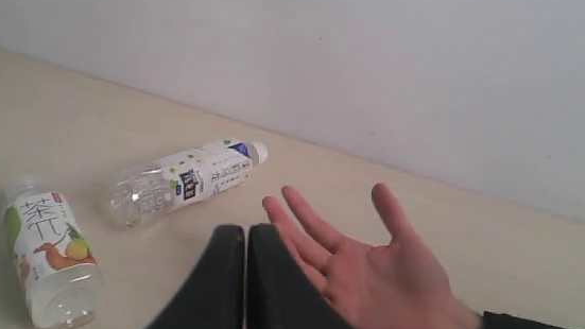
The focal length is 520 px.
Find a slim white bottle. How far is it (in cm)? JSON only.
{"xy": [184, 179], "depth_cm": 58.4}
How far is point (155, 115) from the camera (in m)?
0.815
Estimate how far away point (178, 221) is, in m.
0.603
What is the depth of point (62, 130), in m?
0.754
